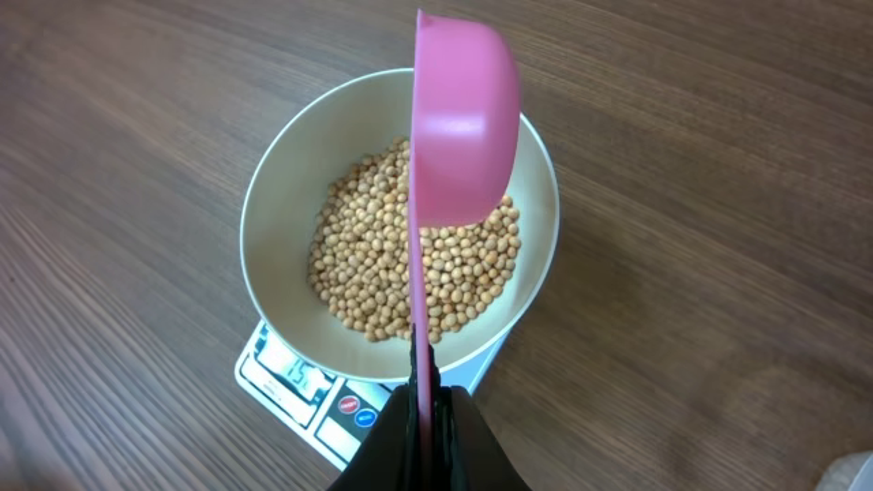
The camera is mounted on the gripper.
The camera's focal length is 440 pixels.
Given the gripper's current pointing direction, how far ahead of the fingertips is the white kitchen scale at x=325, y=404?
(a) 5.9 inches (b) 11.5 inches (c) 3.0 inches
(a)
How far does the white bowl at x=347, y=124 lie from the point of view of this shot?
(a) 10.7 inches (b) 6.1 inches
(a)
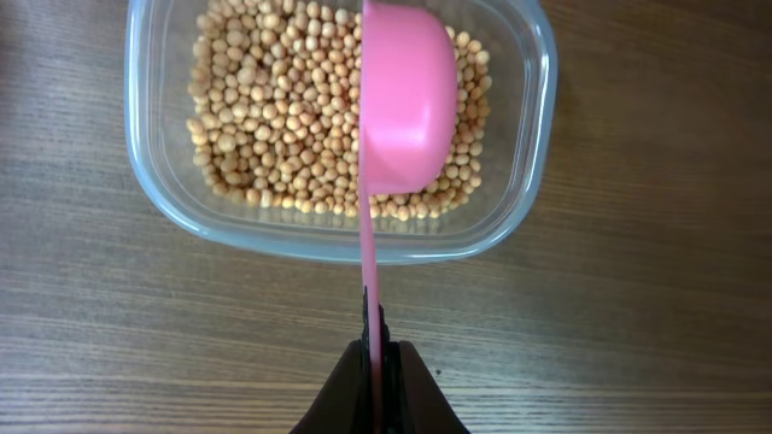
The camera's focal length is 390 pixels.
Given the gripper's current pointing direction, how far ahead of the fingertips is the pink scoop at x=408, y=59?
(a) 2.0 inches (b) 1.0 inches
(a)
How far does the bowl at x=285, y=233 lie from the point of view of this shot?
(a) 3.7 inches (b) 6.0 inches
(b)
